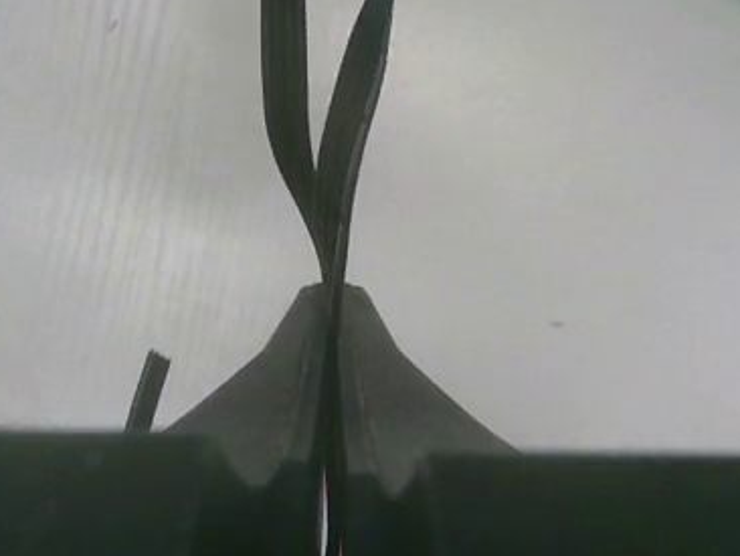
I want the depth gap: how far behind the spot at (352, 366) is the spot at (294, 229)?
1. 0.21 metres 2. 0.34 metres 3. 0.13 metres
1.
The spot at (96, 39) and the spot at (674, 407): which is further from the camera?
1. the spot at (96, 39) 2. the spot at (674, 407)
2.
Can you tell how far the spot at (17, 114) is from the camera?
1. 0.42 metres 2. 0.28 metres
2.
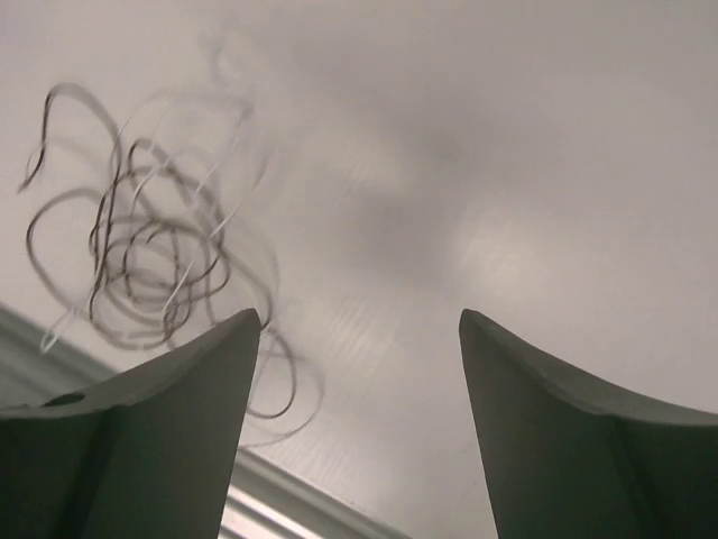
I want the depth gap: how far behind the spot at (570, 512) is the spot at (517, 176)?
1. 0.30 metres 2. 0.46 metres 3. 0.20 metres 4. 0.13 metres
3.
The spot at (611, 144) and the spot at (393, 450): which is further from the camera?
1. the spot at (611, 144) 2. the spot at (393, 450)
2.
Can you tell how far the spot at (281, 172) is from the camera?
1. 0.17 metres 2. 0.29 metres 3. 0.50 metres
2.
